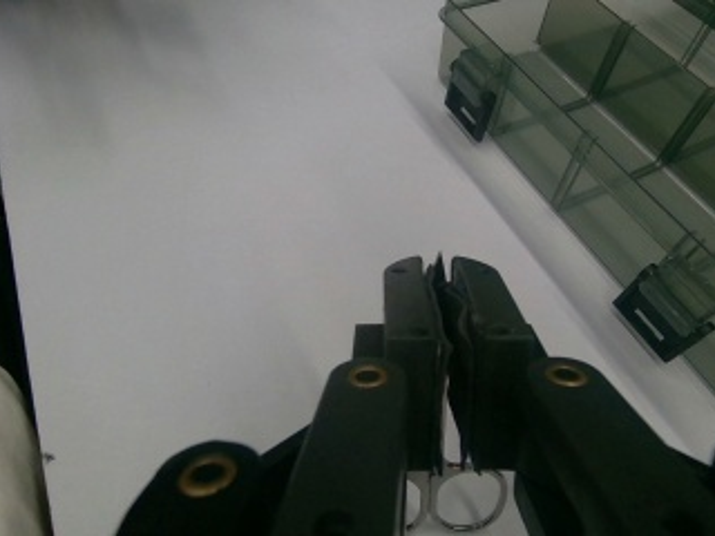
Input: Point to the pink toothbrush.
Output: Not in this picture.
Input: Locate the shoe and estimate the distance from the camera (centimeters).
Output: No shoe in this image.
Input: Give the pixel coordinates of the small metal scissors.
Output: <454, 499>
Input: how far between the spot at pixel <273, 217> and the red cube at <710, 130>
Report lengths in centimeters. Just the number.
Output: Red cube not found.
